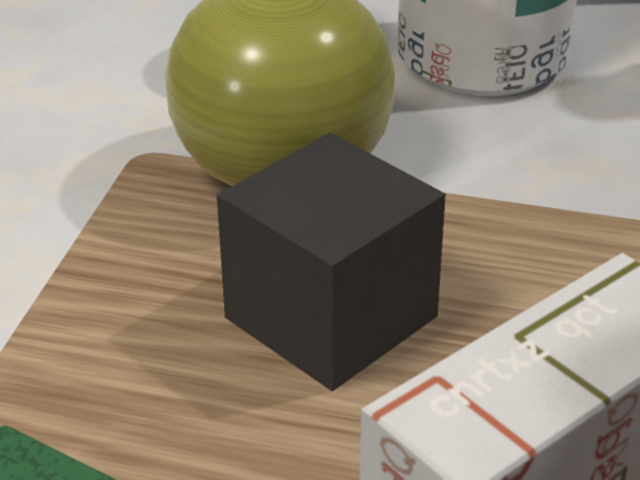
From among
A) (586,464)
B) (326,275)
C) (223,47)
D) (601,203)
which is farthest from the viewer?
(601,203)

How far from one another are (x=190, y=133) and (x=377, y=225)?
3.60 inches

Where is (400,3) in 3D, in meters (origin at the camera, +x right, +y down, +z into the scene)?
(0.032, -0.093, 0.504)

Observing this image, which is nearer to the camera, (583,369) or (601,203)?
(583,369)

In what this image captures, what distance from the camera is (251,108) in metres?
0.401

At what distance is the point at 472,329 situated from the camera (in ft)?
1.282

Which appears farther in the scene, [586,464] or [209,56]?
[209,56]

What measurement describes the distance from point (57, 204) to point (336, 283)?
140mm

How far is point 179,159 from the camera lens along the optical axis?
46.6cm

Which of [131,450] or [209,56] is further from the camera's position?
[209,56]

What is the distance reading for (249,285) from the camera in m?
0.376

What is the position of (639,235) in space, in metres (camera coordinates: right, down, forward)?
(0.107, -0.002, 0.428)

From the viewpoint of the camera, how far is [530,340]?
25.4cm

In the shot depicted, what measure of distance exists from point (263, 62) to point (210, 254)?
2.63 inches

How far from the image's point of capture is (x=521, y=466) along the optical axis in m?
0.229

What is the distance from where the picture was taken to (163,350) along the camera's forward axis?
384 millimetres

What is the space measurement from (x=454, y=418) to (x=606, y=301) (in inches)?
1.88

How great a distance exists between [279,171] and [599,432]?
6.24 inches

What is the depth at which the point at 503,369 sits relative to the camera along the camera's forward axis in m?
0.247

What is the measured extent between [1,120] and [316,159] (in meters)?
0.164

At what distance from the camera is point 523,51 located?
0.485m

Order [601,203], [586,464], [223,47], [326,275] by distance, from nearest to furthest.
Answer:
1. [586,464]
2. [326,275]
3. [223,47]
4. [601,203]

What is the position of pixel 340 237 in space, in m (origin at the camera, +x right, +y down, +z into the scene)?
(0.006, -0.001, 0.351)
